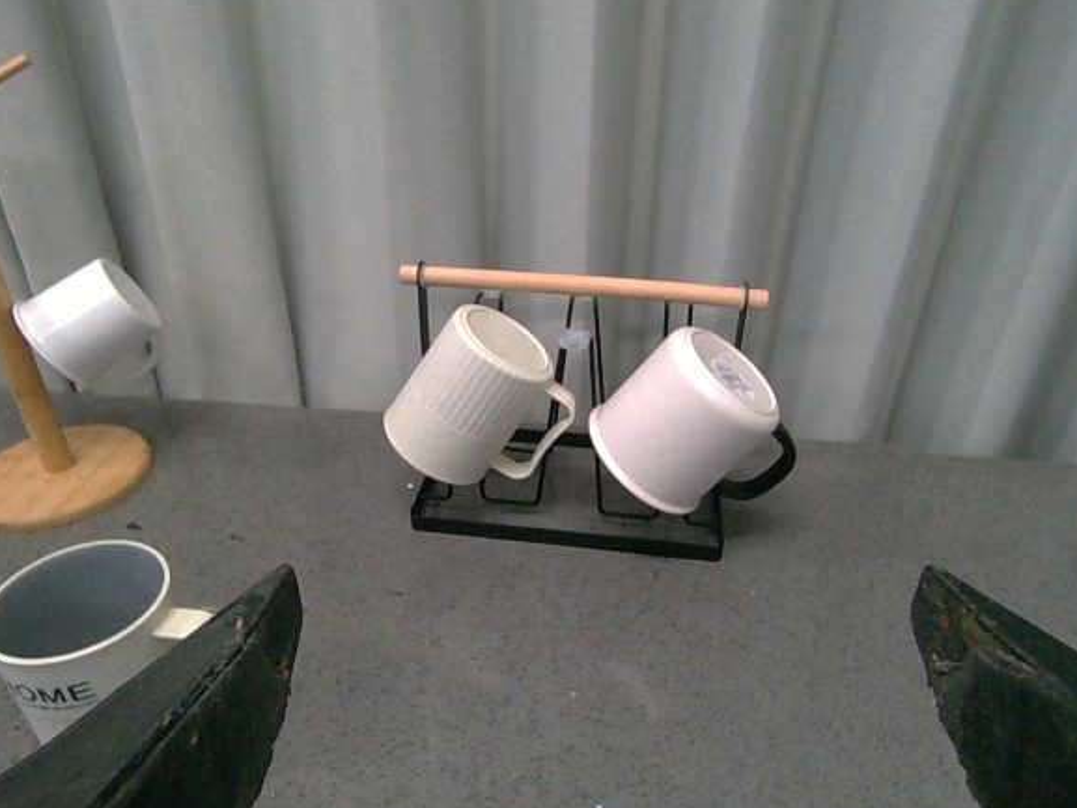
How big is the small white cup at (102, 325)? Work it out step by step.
Real size ~ 8.0 cm
Edge pixels: (45, 358), (147, 300)
Apparent size = sqrt((147 - 45)**2 + (358 - 300)**2) = 117 px
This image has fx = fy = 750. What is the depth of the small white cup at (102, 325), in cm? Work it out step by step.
Distance = focal length * real size / apparent size = 750 * 8.0 / 117 = 51.3 cm
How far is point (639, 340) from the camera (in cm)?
60.1
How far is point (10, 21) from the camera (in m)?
0.53
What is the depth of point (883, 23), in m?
0.53
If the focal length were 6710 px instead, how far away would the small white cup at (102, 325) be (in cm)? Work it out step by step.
Distance = focal length * real size / apparent size = 6710 * 8.0 / 117 = 458.8 cm
